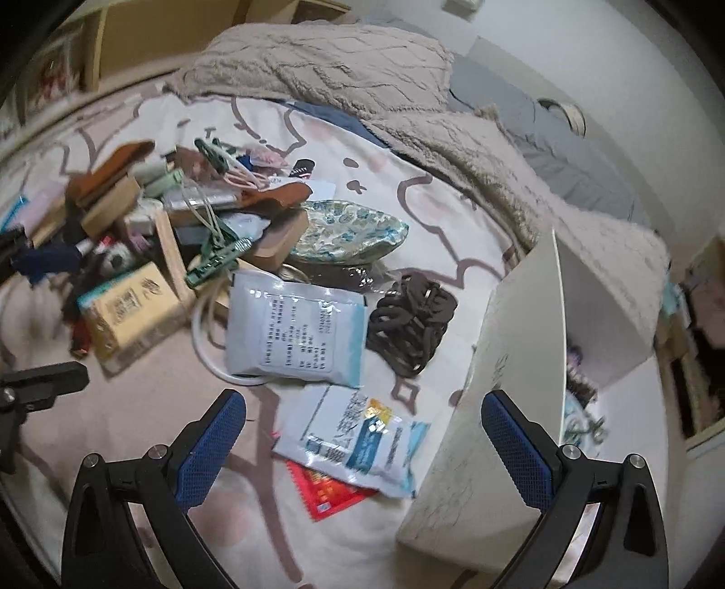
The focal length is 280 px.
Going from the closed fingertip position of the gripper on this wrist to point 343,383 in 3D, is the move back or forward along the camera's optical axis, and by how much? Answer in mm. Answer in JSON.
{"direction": "forward", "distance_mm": 60}

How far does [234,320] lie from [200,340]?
33mm

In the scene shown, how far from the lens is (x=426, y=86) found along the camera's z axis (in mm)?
504

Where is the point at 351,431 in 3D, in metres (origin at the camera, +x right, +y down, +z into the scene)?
(-0.008, 0.079, 0.171)

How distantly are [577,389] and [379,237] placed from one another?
0.276 meters

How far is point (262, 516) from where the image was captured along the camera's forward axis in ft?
0.419

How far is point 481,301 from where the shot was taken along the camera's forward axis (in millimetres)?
293

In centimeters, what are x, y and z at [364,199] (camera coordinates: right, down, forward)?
(0.0, -13.5, 32.3)

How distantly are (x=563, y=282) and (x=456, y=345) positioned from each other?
0.155 meters

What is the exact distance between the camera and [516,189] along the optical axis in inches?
14.30

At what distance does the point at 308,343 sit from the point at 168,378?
104 millimetres

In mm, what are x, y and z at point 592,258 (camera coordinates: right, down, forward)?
(343, -78, 310)

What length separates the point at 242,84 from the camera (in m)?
0.380

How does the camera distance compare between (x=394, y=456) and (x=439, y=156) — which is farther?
(x=439, y=156)

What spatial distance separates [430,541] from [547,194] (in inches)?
19.71

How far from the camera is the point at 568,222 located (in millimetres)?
338

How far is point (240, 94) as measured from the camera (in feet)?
1.271

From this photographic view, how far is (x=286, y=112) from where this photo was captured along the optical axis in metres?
0.381

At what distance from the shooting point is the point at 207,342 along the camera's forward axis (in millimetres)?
173

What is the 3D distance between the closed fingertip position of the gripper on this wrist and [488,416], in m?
0.058

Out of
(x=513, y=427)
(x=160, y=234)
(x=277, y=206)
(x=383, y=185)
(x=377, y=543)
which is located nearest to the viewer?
(x=513, y=427)

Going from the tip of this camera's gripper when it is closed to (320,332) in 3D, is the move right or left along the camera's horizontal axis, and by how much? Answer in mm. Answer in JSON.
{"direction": "left", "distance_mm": 31}

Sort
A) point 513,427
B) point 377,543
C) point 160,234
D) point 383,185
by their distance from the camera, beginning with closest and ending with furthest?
point 513,427, point 377,543, point 160,234, point 383,185

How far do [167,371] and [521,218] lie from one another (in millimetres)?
432

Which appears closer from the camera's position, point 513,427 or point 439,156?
point 513,427

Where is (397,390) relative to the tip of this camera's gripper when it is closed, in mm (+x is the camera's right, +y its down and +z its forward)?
(24, 25, 78)

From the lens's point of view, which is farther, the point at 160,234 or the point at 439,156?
the point at 439,156
